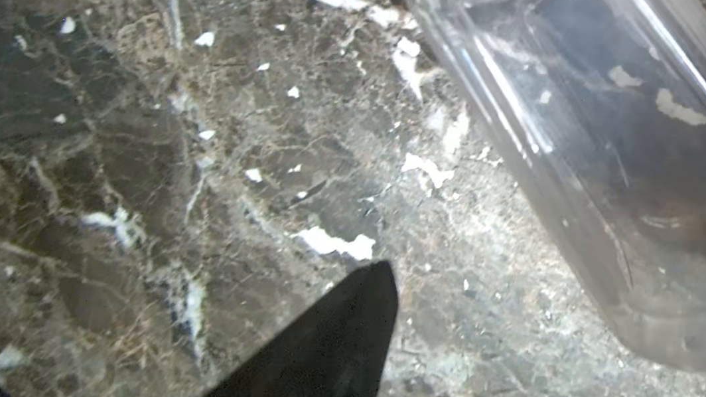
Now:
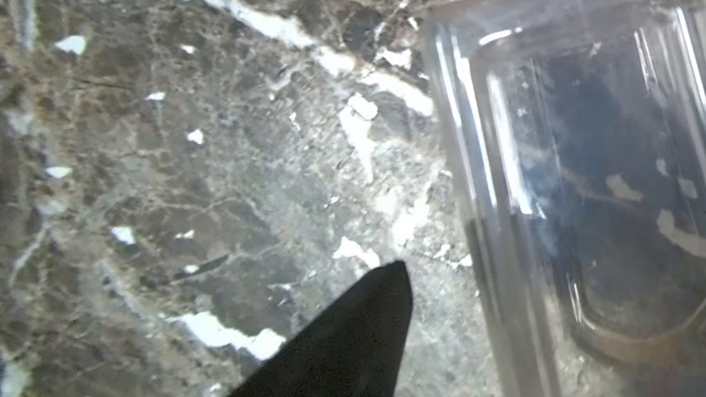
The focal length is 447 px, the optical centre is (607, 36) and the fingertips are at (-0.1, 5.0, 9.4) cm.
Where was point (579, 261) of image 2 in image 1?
[599, 143]
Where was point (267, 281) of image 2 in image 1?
[356, 197]
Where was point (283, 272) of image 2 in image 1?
[367, 188]
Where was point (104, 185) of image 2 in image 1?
[237, 139]
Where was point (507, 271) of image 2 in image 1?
[525, 167]
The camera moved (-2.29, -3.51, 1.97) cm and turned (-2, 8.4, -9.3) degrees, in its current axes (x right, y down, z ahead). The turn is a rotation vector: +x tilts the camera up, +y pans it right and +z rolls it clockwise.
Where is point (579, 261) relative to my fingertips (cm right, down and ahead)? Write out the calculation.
In image 1: (599, 143)
Lens distortion: small
Without the rotation = (599, 143) rotated by (2, -8.4, 9.3) degrees = (517, 120)
Shift in y = 120 − 261 = -141 px
Pixels from centre = 120 − 36 = 84 px
Depth = (focal length × move down − pixels from centre × move ahead) ÷ shift = (447 × (-3.51) − 84 × 1.97) ÷ (-141) = (-1568.97 − 165.48) ÷ (-141) = -1734.45 ÷ (-141) = 12.3 cm
Right of the camera ≈ -0.8 cm
Down from the camera ≈ 5.8 cm
Offset = (right, down, depth) − fingertips = (-0.8, 5.8, 12.3) − (-0.1, 5.0, 9.4) = (-0.7, 0.8, 2.9) cm
Between the fingers? no
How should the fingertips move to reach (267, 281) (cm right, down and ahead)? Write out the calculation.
In image 1: (356, 197)
Lens distortion: small
Without the rotation = (356, 197) rotated by (2, -8.4, 9.3) degrees = (240, 144)
Shift in y = 144 − 281 = -137 px
Pixels from centre = 144 − 36 = 108 px
Depth = (focal length × move down − pixels from centre × move ahead) ÷ shift = (447 × (-3.51) − 108 × 1.97) ÷ (-137) = (-1568.97 − 212.76) ÷ (-137) = -1781.73 ÷ (-137) = 13.0 cm
Right of the camera ≈ -9.9 cm
Down from the camera ≈ 6.7 cm
Offset = (right, down, depth) − fingertips = (-9.9, 6.7, 13.0) − (-0.1, 5.0, 9.4) = (-9.8, 1.7, 3.6) cm
Between the fingers? no
